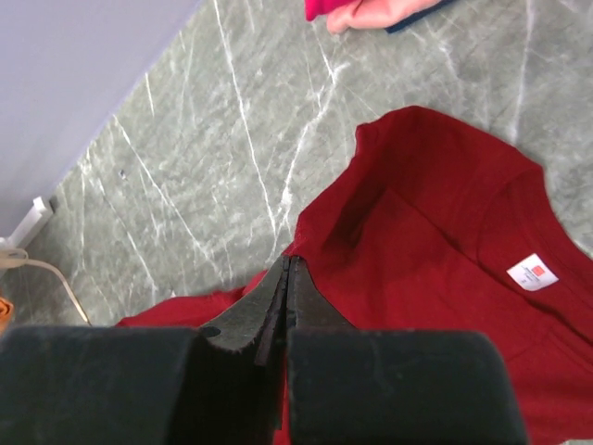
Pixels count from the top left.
**Question:** If I push the red cloth at (x=410, y=241) from its left side, will it move toward the centre or away from the centre of the photo?
A. away from the centre
B. toward the centre
**Answer:** A

**Question:** To slide the red cloth at (x=410, y=241) to the nearest side edge of the photo, which way should it move, right or left?
A. right
B. left
**Answer:** A

